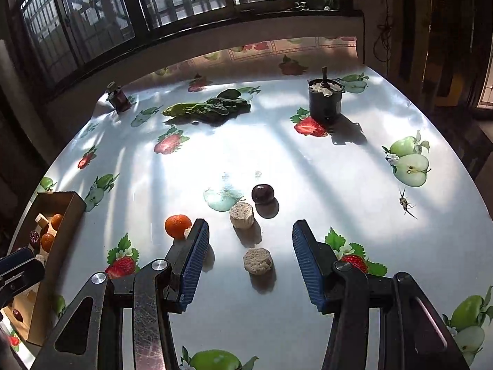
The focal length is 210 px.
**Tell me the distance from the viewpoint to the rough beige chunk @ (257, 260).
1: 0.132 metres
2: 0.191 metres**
2

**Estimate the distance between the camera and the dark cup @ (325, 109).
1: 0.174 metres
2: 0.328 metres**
2

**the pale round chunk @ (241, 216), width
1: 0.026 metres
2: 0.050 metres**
1

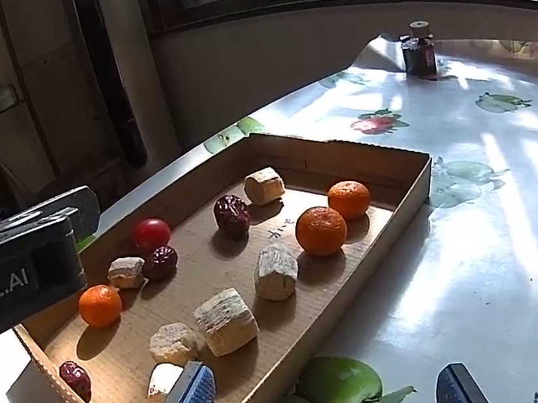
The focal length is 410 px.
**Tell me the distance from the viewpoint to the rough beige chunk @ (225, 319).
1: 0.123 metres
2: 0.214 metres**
2

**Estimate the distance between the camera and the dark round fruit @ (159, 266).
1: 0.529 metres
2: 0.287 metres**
2

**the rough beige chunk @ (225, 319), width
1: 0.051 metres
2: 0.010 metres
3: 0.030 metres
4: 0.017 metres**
3

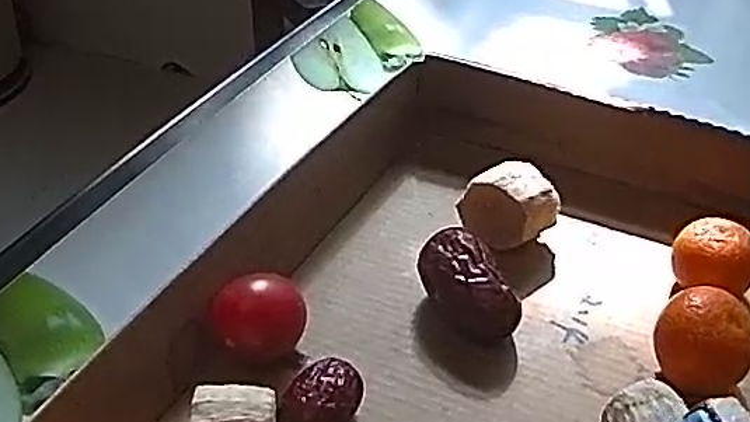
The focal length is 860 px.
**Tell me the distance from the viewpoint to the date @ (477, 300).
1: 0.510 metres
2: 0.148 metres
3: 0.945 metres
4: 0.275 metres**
4

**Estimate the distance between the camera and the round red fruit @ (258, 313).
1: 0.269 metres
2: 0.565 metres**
1

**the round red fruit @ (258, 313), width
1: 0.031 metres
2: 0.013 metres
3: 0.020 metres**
1

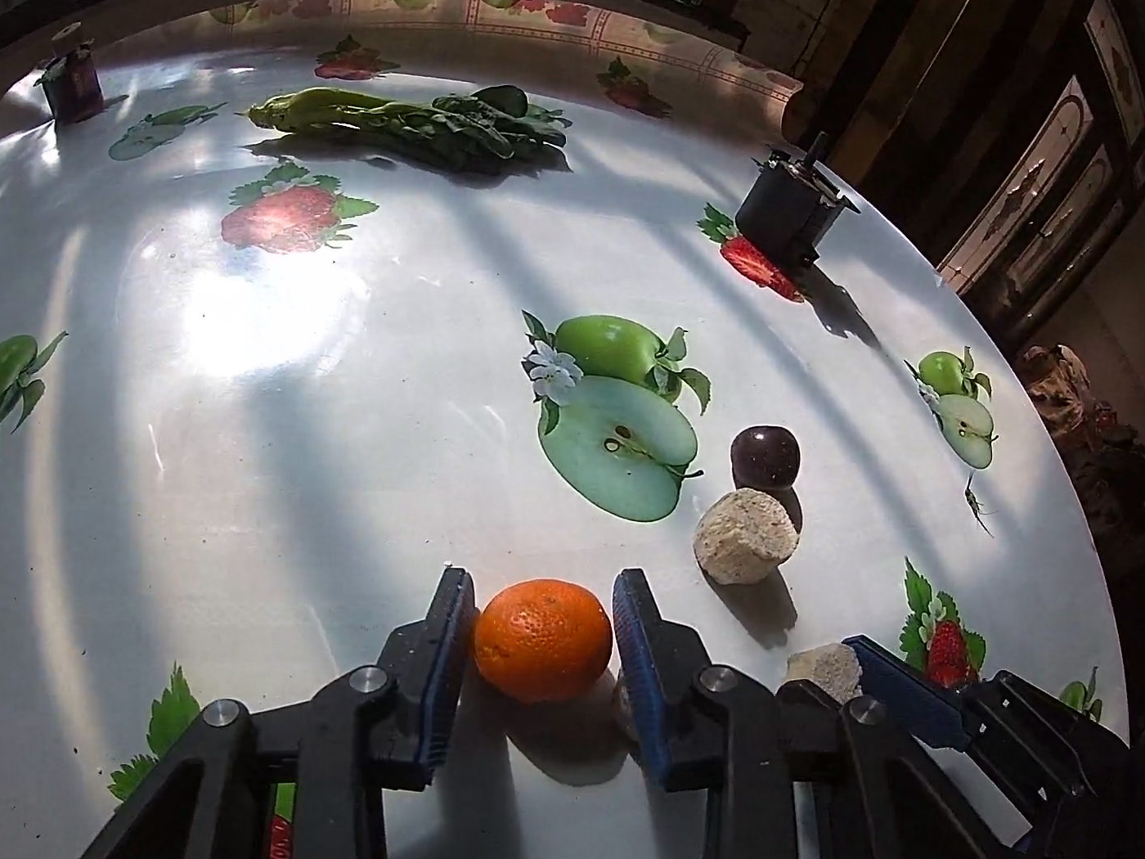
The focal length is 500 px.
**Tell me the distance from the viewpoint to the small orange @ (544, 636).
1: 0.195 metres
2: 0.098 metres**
2

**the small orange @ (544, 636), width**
0.030 metres

